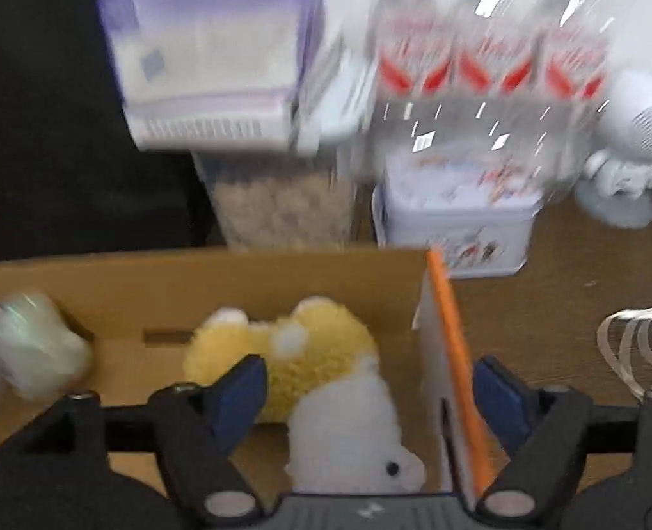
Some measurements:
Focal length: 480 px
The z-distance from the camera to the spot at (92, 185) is thirty-two centimetres.
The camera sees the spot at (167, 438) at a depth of eight centimetres.
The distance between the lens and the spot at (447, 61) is thirty-one centimetres.
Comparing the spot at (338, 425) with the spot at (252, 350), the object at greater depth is the spot at (252, 350).
